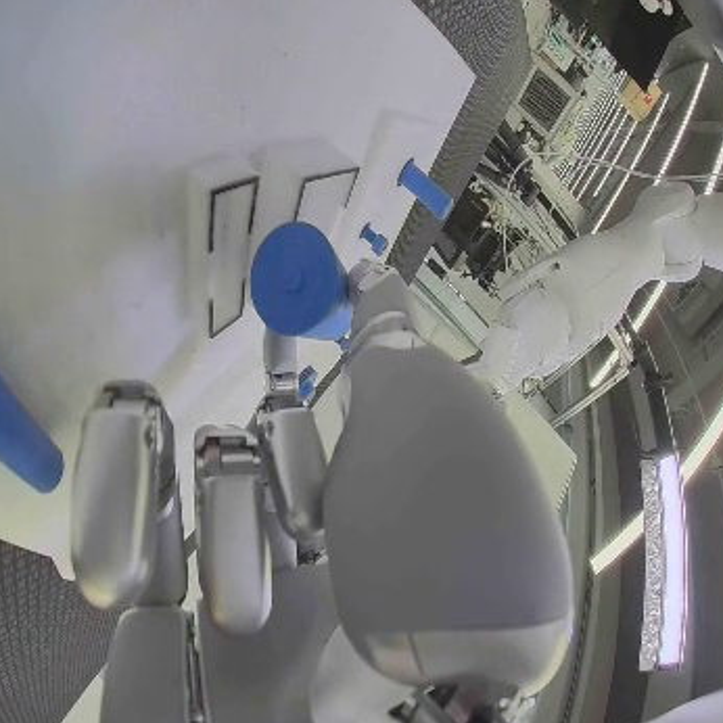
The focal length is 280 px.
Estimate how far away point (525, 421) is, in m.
1.203
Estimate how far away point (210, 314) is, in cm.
10.3
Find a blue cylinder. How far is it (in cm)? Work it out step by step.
Position in the image: (429, 195)
Edge pixels: (404, 169), (448, 213)
Apparent span = √((448 − 404)² + (213 − 169)²) = 62 px
True span ≈ 4.3 cm
Distance = focal length × true span / apparent span = 280 × 4.3 / 62 = 19.4 cm
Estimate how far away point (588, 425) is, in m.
2.163
